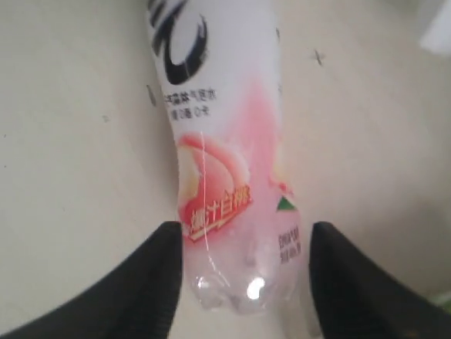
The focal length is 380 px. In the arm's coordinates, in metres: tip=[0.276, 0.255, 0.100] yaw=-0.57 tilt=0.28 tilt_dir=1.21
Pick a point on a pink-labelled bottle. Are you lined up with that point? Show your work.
Pink-labelled bottle: pixel (223, 167)
Spot straight below the gripper: (249, 202)
Offset right in the image ≈ -0.012 m
Offset up in the image ≈ 0.016 m
Image right, in the arm's axes = (cos(yaw), sin(yaw)) = (cos(-0.57), sin(-0.57)) = (0.842, -0.540)
Image up, in the arm's axes = (-sin(yaw), cos(yaw)) = (0.540, 0.842)
Move = offset right * image right + offset up * image up = -0.012 * (0.842, -0.540) + 0.016 * (0.540, 0.842) = (-0.001, 0.020) m
New position = tip + move = (0.276, 0.255) + (-0.001, 0.020) = (0.275, 0.275) m
Distance to move = sqrt((-0.001)^2 + 0.020^2) = 0.02002 m
Lined up (within 0.02 m)? 0.02002 >= 0.02, so no
